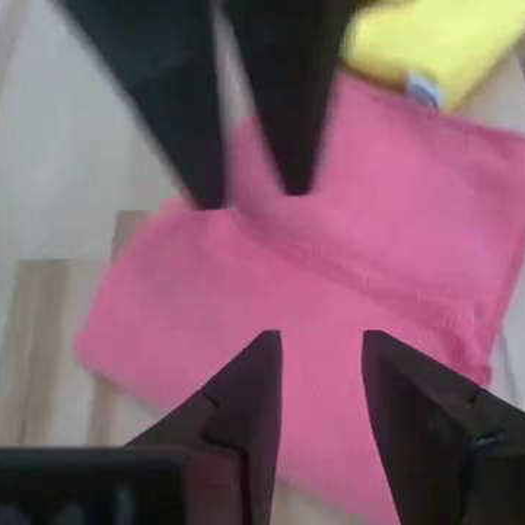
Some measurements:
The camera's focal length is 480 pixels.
The towel at pixel (363,277), left or right of the fingertips, and how much (metres)?
=> right 0.029m
How far away along the pointing direction is the towel at pixel (363,277) from the gripper fingertips (metres)?
=> approx. 0.106m
